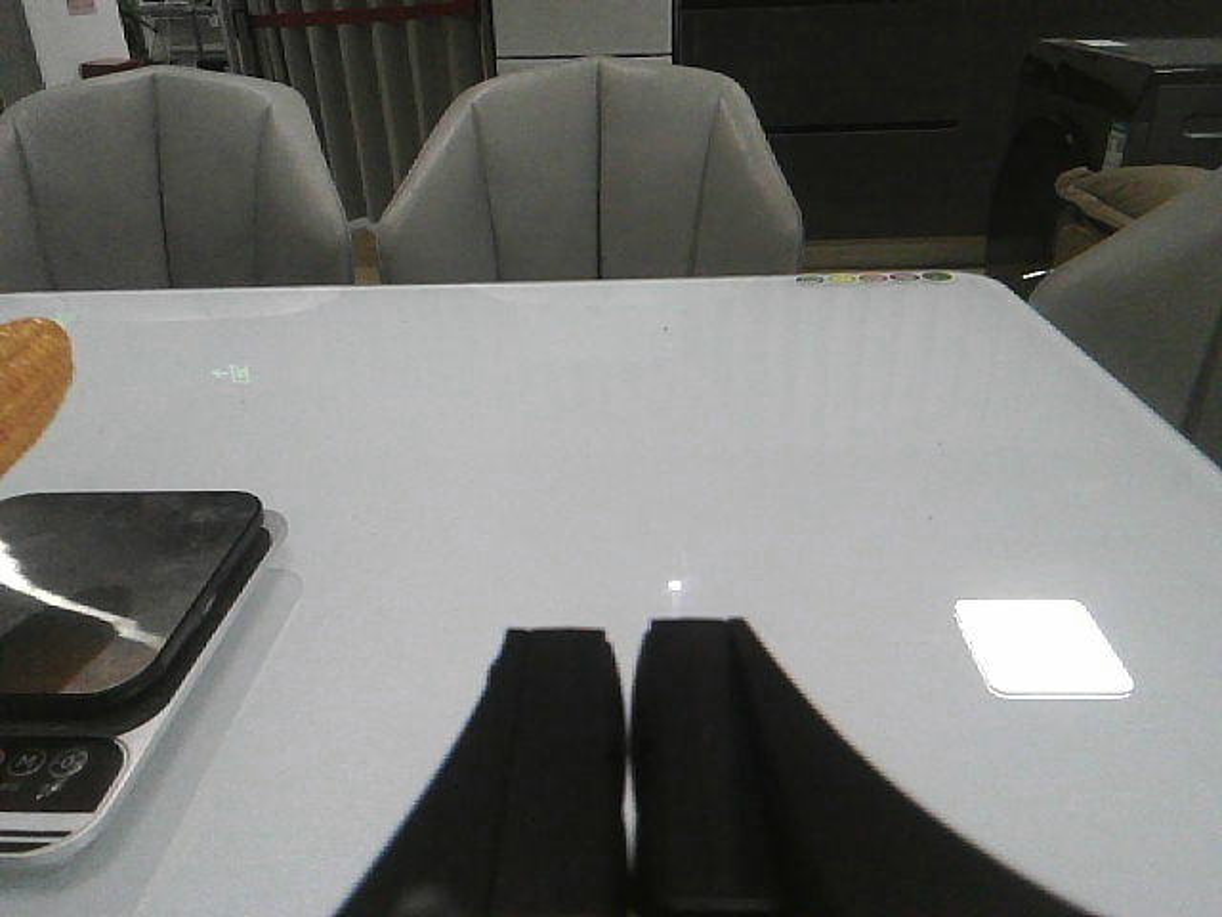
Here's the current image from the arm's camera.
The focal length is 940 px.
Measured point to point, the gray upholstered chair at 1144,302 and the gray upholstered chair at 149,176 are 1065 mm apart.
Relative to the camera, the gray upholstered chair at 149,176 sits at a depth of 1138 mm.
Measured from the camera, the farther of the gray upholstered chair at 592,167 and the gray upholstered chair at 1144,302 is the gray upholstered chair at 592,167.
